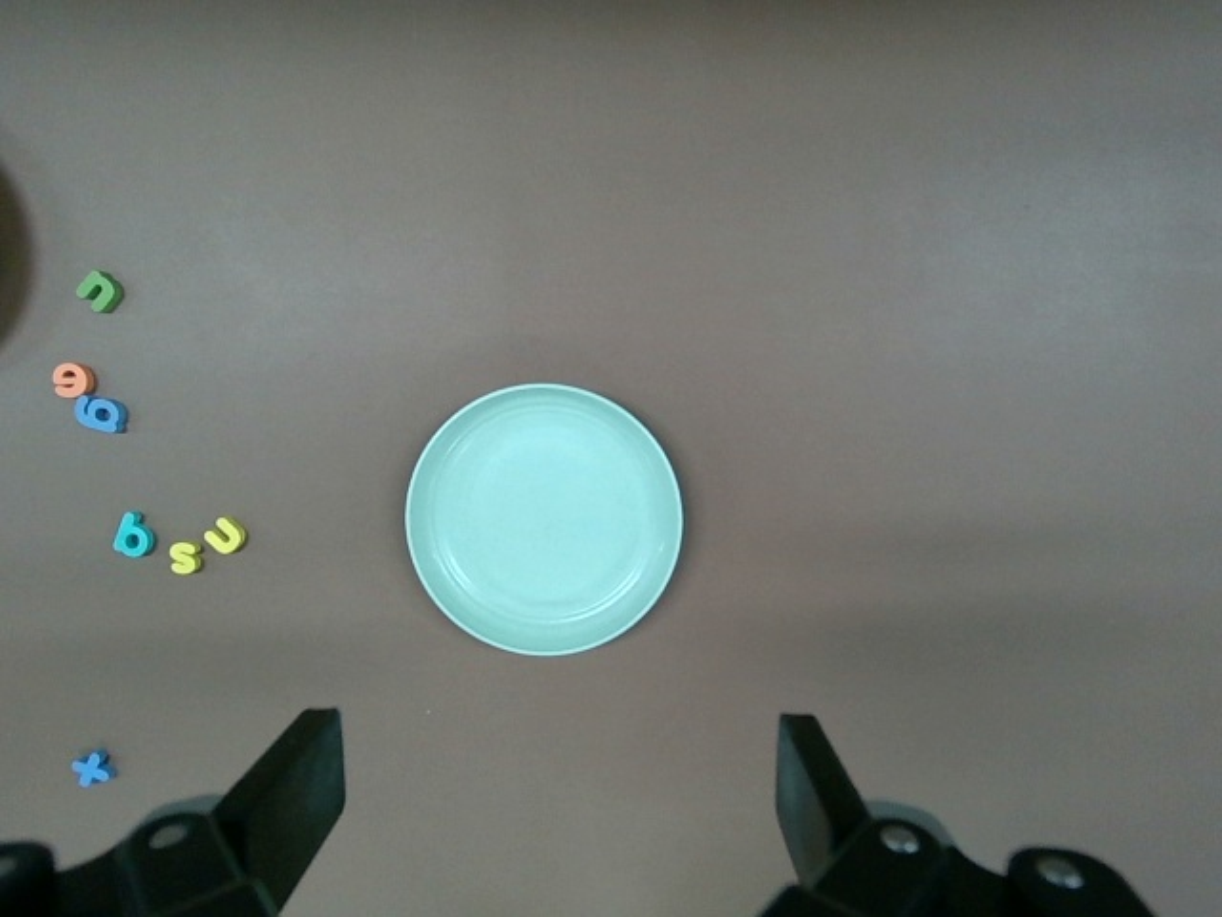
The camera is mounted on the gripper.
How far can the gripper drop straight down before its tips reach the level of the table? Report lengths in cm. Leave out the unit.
39.2
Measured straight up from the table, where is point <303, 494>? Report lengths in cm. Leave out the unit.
0.0
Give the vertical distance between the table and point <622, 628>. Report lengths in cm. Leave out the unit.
2.4
